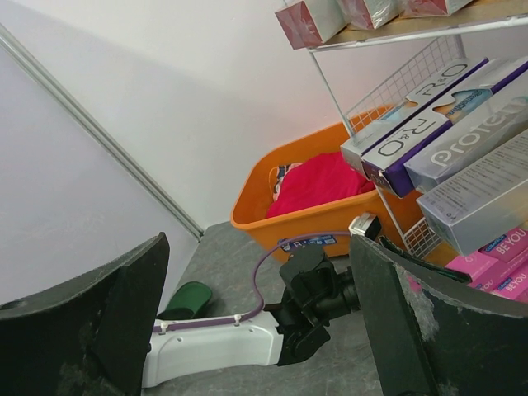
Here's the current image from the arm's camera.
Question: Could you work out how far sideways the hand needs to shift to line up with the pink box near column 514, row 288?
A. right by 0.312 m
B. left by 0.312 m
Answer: A

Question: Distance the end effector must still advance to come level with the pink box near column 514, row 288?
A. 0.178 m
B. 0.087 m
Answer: B

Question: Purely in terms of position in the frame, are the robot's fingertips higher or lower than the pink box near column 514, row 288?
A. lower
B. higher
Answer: B

